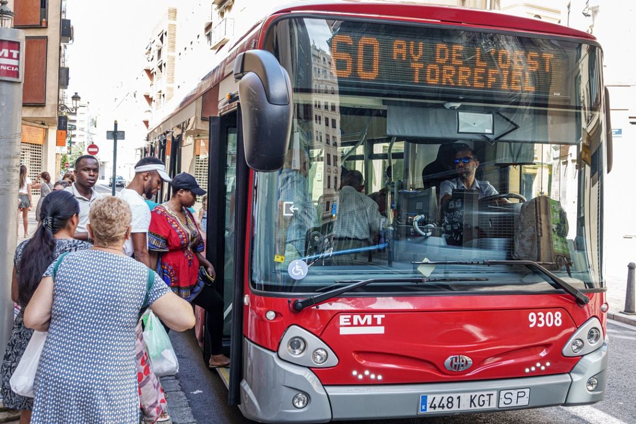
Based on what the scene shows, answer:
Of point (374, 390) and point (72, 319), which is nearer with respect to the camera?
point (72, 319)

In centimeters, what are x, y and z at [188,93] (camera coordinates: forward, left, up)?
(813, 151, 138)

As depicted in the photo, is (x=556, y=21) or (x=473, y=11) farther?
(x=556, y=21)

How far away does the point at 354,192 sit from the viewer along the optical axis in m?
4.32

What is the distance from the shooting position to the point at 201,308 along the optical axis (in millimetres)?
6387

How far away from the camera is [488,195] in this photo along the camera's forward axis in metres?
4.61

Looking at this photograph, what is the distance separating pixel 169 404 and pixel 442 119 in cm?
314

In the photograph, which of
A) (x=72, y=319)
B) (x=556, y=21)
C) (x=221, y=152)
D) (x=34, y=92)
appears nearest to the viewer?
(x=72, y=319)

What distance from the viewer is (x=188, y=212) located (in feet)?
20.0

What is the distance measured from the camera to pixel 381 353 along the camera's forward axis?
414cm

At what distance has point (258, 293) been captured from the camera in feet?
13.6

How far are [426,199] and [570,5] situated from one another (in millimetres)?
27859

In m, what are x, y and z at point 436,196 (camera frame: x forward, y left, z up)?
(4.54, -0.77, 0.10)

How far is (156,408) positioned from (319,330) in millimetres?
1052

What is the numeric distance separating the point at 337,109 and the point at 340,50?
0.35 metres

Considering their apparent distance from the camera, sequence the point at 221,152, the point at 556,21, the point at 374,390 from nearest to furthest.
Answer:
1. the point at 374,390
2. the point at 221,152
3. the point at 556,21

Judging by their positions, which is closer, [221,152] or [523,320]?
[523,320]

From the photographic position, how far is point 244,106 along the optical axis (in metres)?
3.78

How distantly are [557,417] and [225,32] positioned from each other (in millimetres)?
33526

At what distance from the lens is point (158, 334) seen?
189 inches

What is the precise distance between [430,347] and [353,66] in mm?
1746

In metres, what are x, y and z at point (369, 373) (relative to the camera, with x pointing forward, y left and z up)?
(4.12, -0.30, -0.95)

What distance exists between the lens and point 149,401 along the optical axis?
13.2 feet
